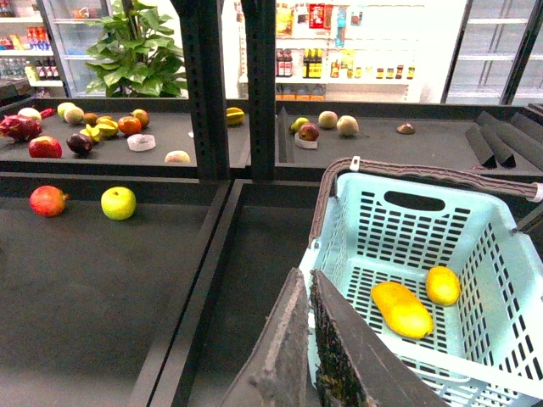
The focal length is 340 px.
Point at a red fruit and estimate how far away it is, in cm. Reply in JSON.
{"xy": [47, 200], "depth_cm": 85.5}
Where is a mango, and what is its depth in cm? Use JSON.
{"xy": [400, 309], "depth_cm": 54.0}
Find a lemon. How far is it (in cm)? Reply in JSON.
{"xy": [442, 285], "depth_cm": 60.5}
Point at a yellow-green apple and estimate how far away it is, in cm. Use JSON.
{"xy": [120, 202], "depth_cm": 83.9}
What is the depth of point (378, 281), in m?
0.659
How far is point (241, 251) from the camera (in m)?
0.760
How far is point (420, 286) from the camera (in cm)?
65.5
